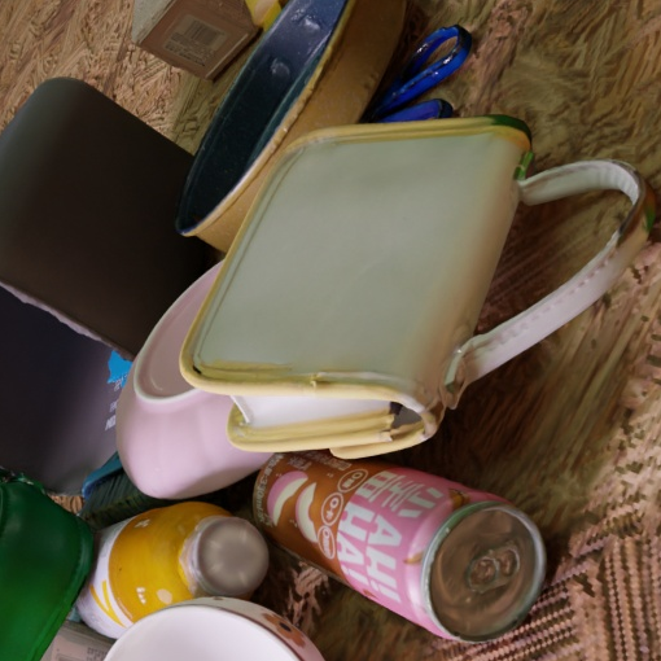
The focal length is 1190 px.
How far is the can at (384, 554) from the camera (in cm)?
50.5
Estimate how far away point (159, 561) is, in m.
0.591
